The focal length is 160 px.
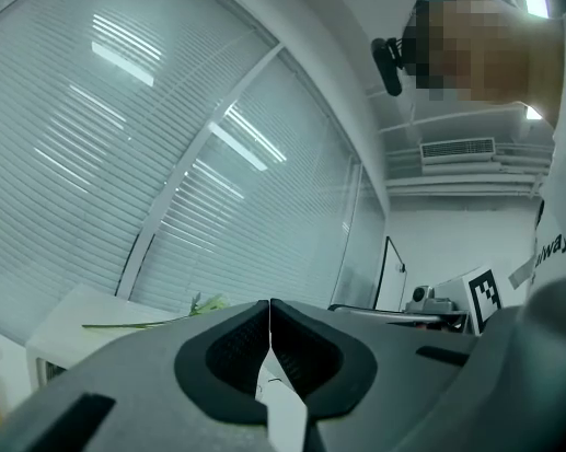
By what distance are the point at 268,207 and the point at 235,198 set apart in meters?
0.154

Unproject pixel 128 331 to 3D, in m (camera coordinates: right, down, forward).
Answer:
(-0.267, 0.194, 0.192)

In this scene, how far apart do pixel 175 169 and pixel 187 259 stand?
0.273 meters

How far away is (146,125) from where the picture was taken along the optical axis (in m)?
0.319

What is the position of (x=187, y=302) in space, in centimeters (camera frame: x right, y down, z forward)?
(-29.1, 24.5, 44.1)

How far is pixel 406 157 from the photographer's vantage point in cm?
222.2

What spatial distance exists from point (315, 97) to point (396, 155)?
2146 mm

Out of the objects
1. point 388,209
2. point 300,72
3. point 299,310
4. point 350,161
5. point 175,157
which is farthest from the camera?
point 388,209

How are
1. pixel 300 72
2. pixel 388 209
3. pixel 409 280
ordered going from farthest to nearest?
pixel 388 209 > pixel 409 280 > pixel 300 72

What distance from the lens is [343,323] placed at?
0.243 ft

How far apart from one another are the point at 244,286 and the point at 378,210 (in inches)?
73.18

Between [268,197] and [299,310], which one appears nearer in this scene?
[299,310]

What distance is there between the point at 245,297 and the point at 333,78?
5.536 feet

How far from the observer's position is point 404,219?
2149mm

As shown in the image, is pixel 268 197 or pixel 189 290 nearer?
pixel 189 290

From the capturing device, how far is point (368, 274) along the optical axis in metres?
1.651

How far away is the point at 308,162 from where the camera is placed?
847 mm

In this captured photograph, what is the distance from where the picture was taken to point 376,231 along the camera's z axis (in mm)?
1799

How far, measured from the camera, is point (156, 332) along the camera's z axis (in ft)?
0.177

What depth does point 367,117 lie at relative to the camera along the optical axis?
5.510 ft

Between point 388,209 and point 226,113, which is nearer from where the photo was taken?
point 226,113

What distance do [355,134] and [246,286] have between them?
1.515 m

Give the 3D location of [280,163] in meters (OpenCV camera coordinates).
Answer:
(-0.006, -0.277, 0.704)
